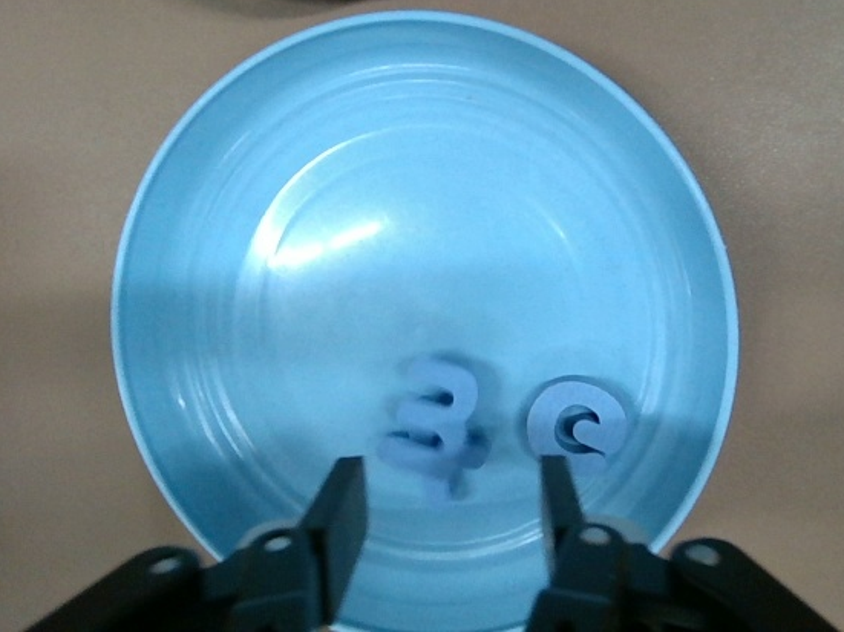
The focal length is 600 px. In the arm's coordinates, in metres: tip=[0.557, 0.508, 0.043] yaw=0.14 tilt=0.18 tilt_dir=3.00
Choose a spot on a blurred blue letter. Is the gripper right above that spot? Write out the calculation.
Blurred blue letter: pixel (434, 427)
Spot straight below the gripper: (477, 436)
Offset right in the picture ≈ -0.014 m
Offset up in the picture ≈ 0.004 m
Picture right, in the arm's axes = (cos(yaw), sin(yaw)) = (cos(0.14), sin(0.14)) = (0.990, 0.140)
Picture up, in the arm's axes = (-sin(yaw), cos(yaw)) = (-0.140, 0.990)
Move = offset right × picture right + offset up × picture up = -0.014 × (0.990, 0.140) + 0.004 × (-0.140, 0.990) = (-0.014, 0.002) m
New position = tip + move = (0.557, 0.508) + (-0.014, 0.002) = (0.543, 0.510) m
Length of the move = √((-0.014)² + 0.002²) = 0.014 m
Lined up (within 0.02 m)? 0.014 < 0.02, so yes
